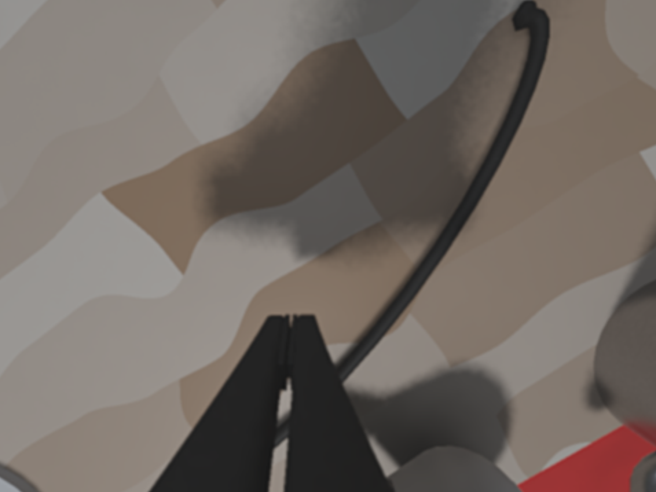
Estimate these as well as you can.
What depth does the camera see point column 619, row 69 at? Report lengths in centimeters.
12.1 cm
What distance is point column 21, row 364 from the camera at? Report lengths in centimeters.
13.2 cm
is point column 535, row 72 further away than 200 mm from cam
No
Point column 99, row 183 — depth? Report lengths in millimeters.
124 mm
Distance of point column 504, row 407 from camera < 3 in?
No
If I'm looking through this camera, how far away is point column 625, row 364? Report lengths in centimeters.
12.0 cm
